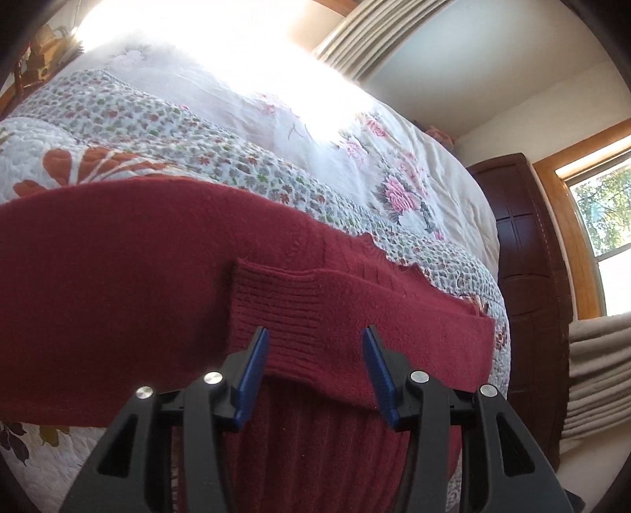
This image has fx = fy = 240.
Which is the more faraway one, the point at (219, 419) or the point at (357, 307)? the point at (357, 307)
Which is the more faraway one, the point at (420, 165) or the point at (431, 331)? the point at (420, 165)
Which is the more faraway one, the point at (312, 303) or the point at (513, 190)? the point at (513, 190)
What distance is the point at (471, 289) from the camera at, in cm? 43.5 centimetres
